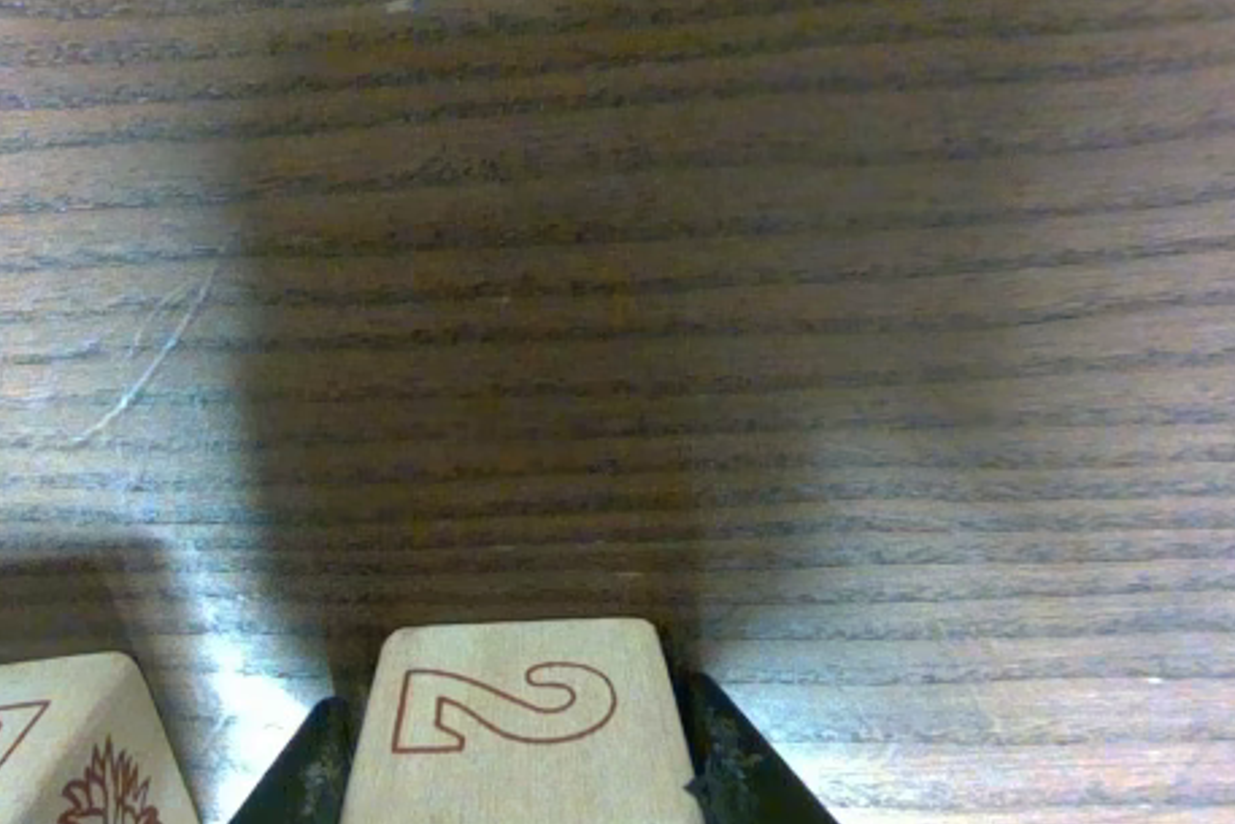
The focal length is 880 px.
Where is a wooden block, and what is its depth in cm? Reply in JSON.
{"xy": [520, 811], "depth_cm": 7.0}
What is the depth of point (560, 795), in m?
0.07
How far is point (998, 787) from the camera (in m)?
0.10
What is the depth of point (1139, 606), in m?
0.09
